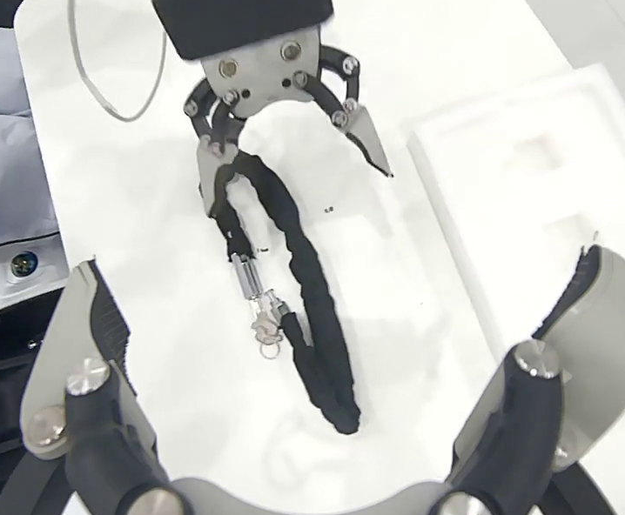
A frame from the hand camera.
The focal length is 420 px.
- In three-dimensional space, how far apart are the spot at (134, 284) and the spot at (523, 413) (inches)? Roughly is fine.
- 17 inches.
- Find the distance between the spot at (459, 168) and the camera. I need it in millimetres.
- 392 millimetres.
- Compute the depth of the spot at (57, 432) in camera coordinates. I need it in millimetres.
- 82 millimetres.
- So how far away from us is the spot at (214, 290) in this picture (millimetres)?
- 440 millimetres.
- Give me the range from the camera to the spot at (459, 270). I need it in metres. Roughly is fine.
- 0.41 metres.
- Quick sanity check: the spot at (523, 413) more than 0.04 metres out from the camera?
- Yes.
